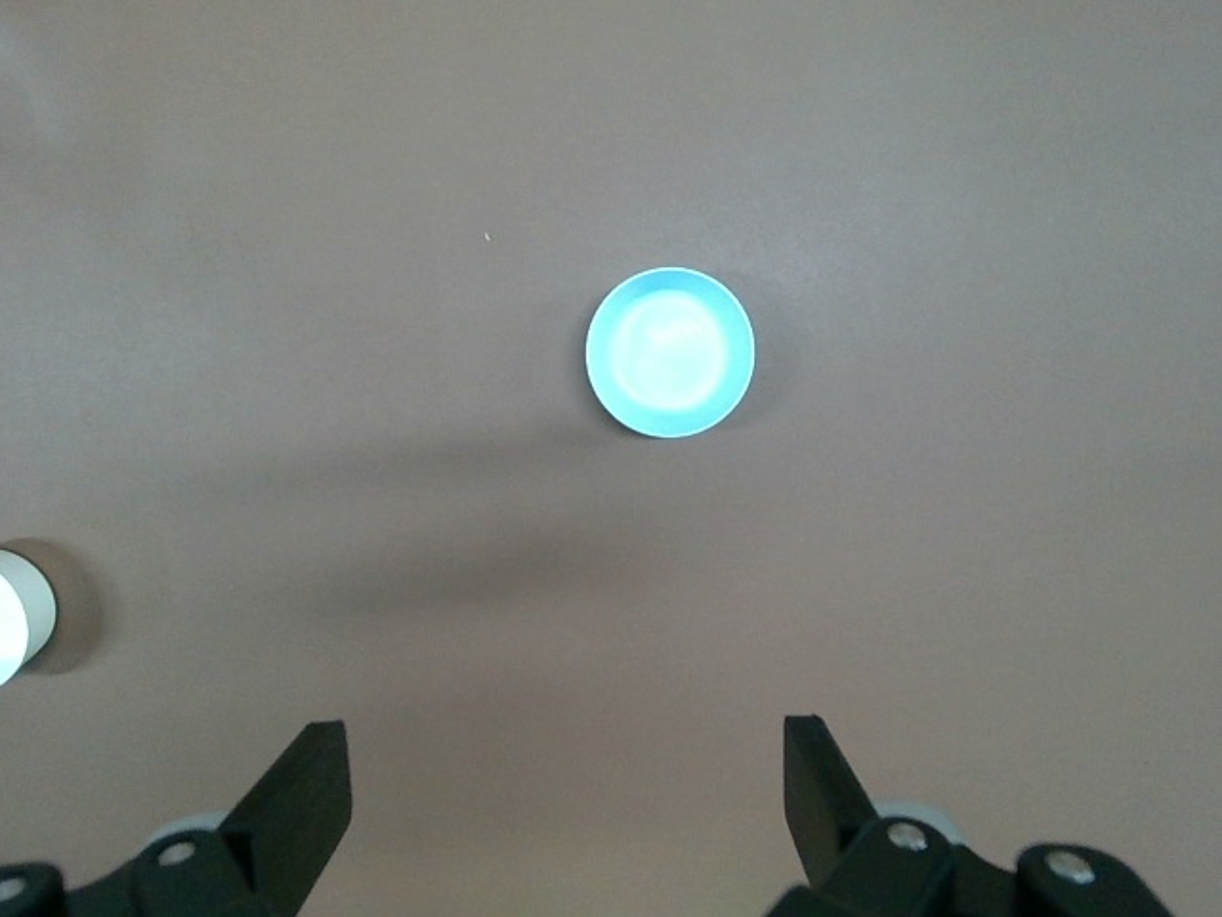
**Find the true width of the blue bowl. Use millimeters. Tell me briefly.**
Looks like 124 mm.

